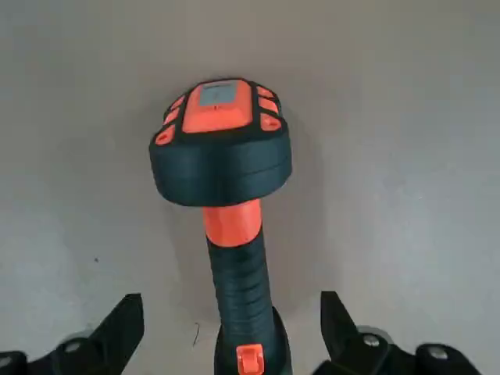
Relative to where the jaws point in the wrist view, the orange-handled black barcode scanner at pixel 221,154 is 0.072m up.
